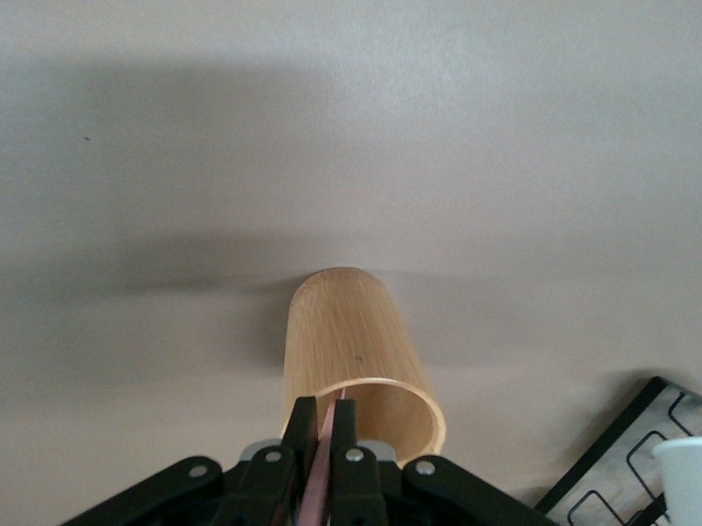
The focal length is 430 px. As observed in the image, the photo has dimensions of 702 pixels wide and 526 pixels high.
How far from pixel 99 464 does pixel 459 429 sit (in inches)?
12.30

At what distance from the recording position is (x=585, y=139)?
0.947ft

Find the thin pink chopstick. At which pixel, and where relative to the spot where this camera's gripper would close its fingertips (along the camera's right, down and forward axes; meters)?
[320,484], offset (0.001, 0.005, -0.041)

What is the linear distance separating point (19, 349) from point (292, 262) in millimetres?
210

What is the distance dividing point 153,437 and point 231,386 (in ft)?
0.280

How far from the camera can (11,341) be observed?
30.3cm

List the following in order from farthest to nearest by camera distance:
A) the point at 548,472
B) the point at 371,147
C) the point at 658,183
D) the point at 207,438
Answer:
the point at 548,472 → the point at 207,438 → the point at 658,183 → the point at 371,147

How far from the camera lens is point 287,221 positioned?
29.0 centimetres

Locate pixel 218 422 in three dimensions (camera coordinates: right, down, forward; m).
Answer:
(-0.112, 0.131, 0.351)

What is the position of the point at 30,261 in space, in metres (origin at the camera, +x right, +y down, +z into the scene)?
(-0.217, -0.002, 0.282)

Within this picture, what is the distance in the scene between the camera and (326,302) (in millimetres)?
264

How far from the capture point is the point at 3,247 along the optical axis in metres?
0.276

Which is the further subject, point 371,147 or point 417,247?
point 417,247

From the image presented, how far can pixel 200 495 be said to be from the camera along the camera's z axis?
0.103m

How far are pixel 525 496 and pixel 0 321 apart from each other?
0.487 meters

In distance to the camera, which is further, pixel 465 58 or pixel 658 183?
pixel 658 183

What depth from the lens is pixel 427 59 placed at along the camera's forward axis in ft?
0.849

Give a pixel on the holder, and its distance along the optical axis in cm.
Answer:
[351,339], 22.5 cm

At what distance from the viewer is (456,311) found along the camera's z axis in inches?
13.08
